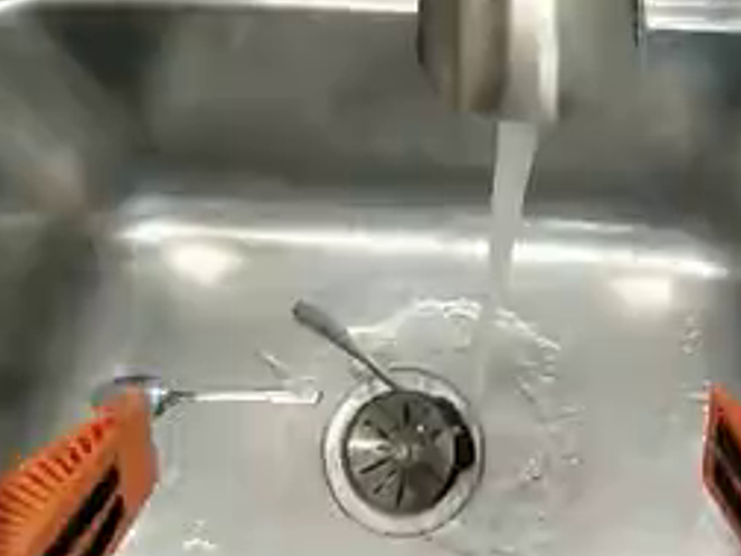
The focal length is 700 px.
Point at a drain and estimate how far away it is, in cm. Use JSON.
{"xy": [401, 445], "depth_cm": 49.9}
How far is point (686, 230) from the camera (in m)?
0.50
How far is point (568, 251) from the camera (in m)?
0.52
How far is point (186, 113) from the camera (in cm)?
45.4
